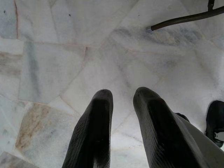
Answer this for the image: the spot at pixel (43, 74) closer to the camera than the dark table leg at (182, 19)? No
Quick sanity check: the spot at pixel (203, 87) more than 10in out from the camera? Yes
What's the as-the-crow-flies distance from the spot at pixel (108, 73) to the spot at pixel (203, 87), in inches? 16.8in
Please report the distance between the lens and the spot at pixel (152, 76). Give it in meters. 0.649m
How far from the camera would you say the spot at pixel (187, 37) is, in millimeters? 629mm
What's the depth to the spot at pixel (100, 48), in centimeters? 69.4cm
